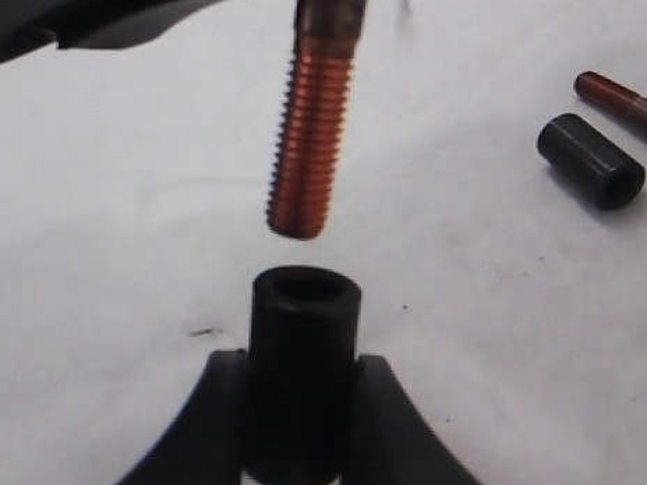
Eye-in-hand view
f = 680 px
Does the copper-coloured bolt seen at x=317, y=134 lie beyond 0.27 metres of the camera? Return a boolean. False
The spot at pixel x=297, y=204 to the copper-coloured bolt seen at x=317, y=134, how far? ~0.013 metres
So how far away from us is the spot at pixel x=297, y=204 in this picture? Depth: 0.115 metres.
